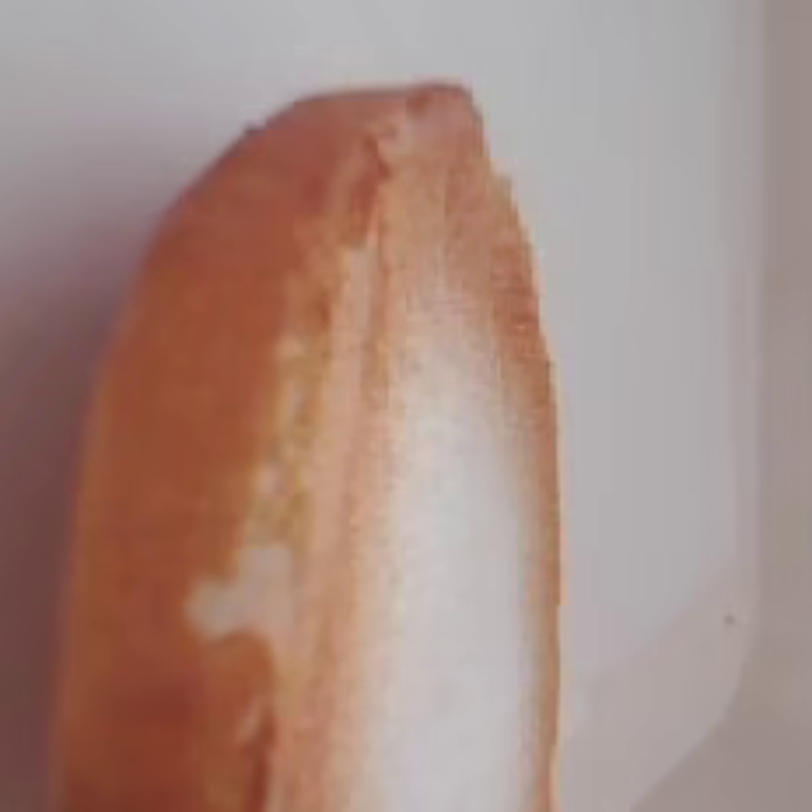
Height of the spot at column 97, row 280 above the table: 0.0 cm
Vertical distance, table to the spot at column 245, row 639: 4.9 cm
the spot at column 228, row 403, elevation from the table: 4.4 cm
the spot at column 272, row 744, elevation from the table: 5.2 cm
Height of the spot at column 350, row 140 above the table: 3.9 cm
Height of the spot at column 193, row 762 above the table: 4.9 cm
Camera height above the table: 11.5 cm
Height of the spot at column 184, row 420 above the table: 4.1 cm
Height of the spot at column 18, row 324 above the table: 0.0 cm
